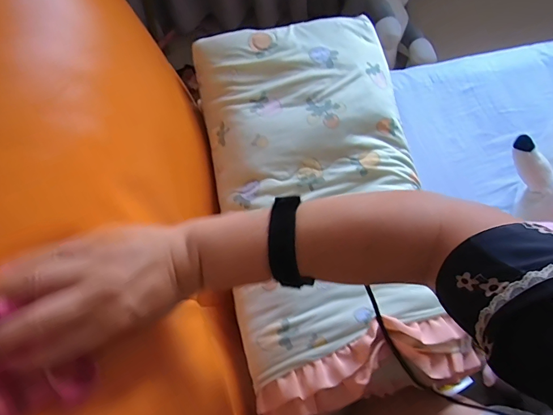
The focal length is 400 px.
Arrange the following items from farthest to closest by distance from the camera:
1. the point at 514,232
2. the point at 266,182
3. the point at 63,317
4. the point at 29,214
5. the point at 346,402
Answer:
the point at 266,182 > the point at 346,402 > the point at 29,214 > the point at 63,317 > the point at 514,232

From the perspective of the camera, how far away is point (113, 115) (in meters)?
0.410

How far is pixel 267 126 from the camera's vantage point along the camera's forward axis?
52.7 centimetres

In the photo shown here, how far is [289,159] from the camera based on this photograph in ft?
1.697

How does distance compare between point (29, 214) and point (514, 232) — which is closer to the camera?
point (514, 232)

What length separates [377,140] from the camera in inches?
21.18

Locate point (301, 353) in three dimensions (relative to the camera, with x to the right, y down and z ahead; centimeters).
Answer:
(2.9, 16.3, 43.7)

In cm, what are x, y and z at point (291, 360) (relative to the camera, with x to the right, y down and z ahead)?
(1.8, 17.1, 43.8)

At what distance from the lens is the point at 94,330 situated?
0.980ft

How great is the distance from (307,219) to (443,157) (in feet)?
1.914

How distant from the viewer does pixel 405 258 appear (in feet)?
0.937

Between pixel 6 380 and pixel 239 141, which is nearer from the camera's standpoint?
pixel 6 380

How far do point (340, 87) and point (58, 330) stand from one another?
42.6 cm

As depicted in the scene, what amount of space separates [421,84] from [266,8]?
931 mm

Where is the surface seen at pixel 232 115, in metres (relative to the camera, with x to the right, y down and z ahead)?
(-0.056, -0.122, 0.550)

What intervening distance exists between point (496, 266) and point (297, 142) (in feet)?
1.070

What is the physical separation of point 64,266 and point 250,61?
370 mm

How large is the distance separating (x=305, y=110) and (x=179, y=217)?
21.3 centimetres

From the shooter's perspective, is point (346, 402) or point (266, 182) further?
point (266, 182)

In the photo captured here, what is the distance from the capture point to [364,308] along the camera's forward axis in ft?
1.427

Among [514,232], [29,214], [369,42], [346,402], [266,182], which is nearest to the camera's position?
[514,232]

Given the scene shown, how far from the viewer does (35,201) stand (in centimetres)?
33.4

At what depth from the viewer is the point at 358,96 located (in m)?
0.555
